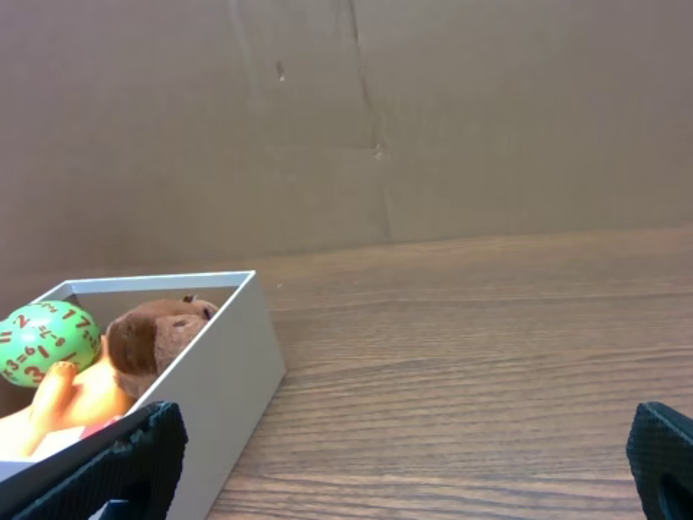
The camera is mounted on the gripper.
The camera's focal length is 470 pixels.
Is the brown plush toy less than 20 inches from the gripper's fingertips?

yes

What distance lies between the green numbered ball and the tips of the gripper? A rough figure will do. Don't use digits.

fourteen inches

